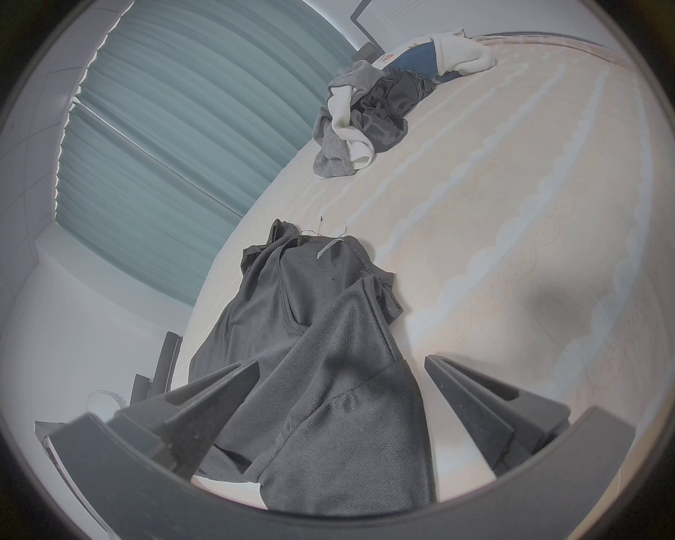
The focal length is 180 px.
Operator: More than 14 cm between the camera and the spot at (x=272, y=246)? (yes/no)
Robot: yes
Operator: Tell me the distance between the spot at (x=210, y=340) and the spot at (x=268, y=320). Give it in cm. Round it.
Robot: 26 cm
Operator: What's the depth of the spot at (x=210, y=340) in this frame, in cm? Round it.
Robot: 36 cm
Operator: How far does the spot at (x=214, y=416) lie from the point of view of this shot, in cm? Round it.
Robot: 5 cm
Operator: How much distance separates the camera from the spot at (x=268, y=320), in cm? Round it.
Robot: 22 cm
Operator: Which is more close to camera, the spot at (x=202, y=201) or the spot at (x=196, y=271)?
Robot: the spot at (x=202, y=201)
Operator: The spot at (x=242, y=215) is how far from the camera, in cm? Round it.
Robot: 154 cm
